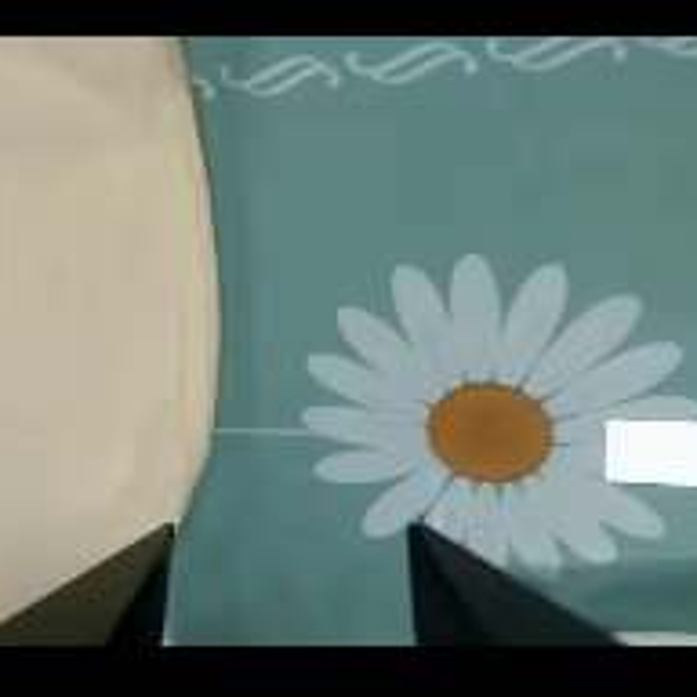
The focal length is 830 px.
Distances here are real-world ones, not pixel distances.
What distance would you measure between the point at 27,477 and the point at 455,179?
20.4 cm

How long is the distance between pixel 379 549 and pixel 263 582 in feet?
0.178

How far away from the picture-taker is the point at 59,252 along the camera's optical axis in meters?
0.276

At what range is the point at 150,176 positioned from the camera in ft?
0.848

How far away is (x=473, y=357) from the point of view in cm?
27.0

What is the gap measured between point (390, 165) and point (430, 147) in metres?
0.012

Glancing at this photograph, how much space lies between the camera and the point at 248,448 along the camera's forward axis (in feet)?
0.995

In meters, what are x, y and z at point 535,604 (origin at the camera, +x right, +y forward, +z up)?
(0.033, 0.148, -0.045)

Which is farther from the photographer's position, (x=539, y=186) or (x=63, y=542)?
(x=63, y=542)

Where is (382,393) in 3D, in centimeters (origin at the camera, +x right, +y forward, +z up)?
(1.2, 28.2, -1.5)

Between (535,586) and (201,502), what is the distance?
0.130 meters

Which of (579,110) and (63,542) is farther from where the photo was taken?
(63,542)

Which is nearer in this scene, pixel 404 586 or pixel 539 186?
pixel 539 186

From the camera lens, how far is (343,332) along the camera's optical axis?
0.897ft

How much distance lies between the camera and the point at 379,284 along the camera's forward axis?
264 millimetres

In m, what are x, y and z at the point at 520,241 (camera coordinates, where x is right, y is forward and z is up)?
(0.050, 0.250, 0.031)

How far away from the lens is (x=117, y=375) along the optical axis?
295 millimetres

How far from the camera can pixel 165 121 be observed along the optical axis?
250mm

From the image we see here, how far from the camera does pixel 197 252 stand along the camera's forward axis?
26.8cm

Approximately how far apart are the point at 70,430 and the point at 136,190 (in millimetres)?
102

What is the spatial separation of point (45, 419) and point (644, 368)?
0.212 m
